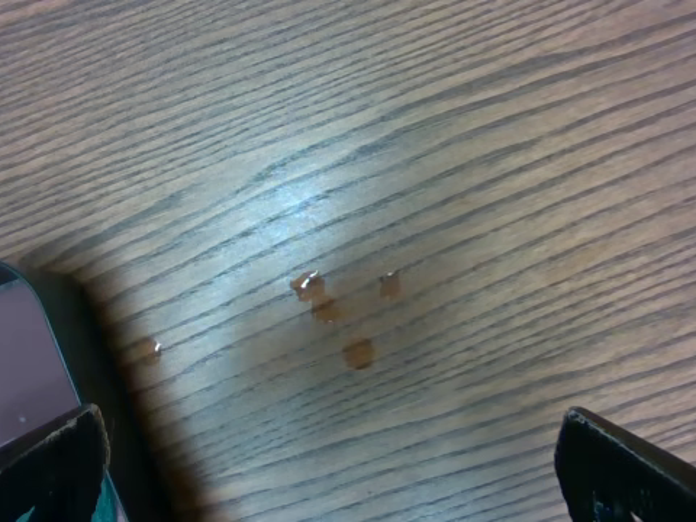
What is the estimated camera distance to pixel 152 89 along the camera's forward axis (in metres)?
0.192

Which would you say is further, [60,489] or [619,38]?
[619,38]

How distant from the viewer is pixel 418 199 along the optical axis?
197 millimetres

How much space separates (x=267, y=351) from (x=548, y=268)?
0.404ft

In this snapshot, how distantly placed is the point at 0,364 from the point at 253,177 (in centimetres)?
13.2

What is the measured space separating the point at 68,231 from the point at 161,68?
0.258ft

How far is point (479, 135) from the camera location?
19.7 centimetres

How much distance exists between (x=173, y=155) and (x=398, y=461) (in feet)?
0.527

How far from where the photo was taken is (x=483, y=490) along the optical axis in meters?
0.203

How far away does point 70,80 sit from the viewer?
19.1 cm

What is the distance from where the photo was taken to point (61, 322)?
16.4 centimetres

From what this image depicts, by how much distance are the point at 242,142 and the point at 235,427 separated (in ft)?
0.394

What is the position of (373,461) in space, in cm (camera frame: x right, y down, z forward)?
(1.1, 8.6, 20.1)

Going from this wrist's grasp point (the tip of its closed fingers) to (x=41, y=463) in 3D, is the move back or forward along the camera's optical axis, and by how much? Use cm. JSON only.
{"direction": "back", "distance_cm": 2.2}

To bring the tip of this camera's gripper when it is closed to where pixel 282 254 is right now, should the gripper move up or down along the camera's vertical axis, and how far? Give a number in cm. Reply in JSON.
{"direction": "up", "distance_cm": 3.7}

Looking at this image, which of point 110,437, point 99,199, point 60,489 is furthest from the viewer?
point 99,199

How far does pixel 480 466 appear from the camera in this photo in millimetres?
202

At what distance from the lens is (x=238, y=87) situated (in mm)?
193

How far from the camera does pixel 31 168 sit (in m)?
0.192

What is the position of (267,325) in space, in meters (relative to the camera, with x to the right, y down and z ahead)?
(-0.034, 0.027, 0.197)

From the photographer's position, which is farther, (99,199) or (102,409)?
(99,199)

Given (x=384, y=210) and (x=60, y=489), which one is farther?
(x=384, y=210)

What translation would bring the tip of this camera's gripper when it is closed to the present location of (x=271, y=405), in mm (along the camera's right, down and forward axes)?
(-28, 27, 104)

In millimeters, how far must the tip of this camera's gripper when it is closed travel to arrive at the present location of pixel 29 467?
51

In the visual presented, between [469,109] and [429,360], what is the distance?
10.6 cm

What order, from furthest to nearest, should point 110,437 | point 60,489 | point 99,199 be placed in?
point 99,199 → point 110,437 → point 60,489

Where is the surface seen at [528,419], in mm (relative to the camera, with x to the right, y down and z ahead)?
(76, 67, 202)
